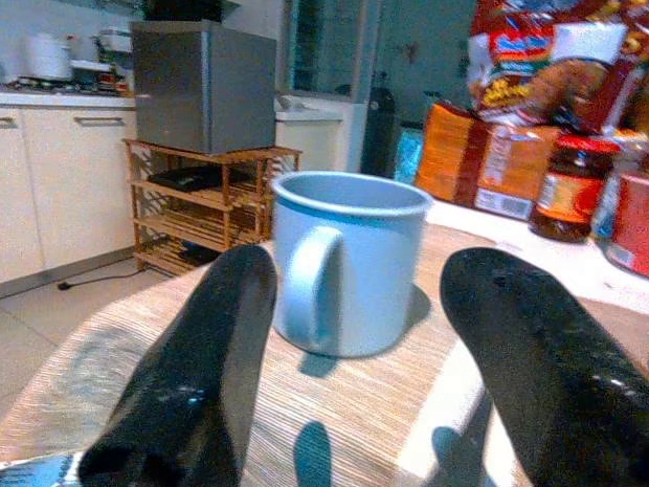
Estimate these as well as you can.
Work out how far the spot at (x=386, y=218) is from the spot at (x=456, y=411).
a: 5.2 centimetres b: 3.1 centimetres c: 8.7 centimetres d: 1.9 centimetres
c: 8.7 centimetres
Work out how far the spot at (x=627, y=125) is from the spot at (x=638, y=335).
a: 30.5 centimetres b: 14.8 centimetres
a: 30.5 centimetres
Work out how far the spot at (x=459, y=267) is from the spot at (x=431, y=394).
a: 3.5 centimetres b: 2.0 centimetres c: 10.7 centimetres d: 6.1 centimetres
c: 10.7 centimetres
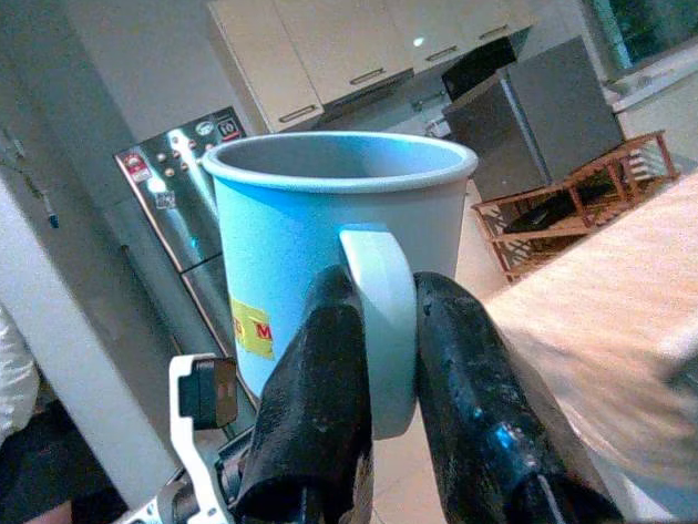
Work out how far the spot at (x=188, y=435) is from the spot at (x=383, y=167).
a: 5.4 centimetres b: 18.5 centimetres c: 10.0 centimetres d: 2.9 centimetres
b: 18.5 centimetres
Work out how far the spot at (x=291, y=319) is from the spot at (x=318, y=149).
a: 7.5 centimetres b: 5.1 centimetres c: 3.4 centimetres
a: 7.5 centimetres
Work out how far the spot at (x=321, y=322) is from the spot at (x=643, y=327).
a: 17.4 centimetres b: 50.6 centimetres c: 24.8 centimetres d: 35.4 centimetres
c: 24.8 centimetres
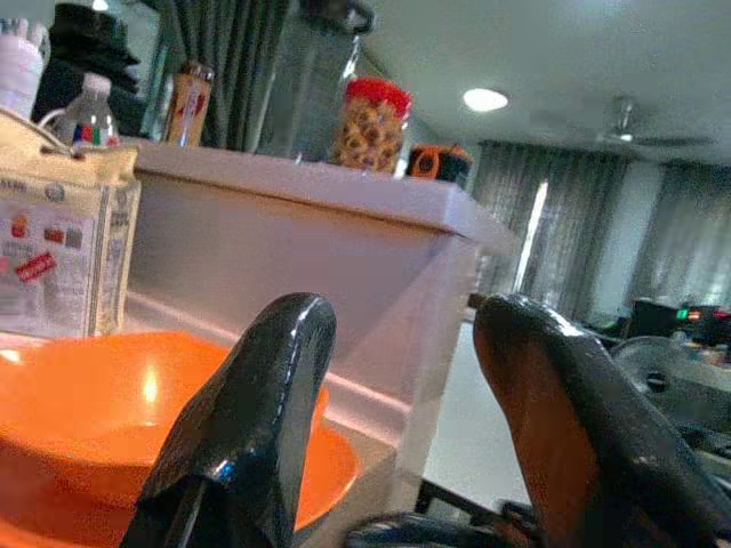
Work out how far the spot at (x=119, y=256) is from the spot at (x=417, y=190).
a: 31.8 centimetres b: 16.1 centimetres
a: 31.8 centimetres
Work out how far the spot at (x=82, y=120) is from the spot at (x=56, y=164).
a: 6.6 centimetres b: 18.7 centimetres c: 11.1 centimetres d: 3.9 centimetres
c: 11.1 centimetres
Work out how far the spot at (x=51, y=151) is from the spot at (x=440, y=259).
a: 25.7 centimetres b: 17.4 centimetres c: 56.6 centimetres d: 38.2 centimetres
d: 38.2 centimetres
